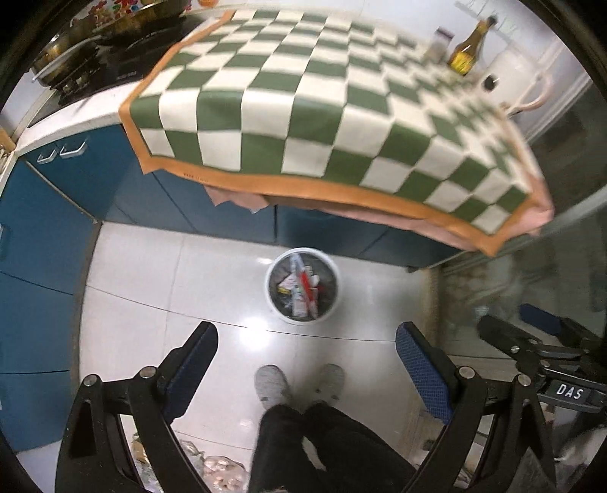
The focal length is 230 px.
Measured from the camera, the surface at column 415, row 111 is 10.0 inches away.
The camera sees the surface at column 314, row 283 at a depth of 33.6 inches.
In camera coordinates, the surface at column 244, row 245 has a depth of 38.4 inches.
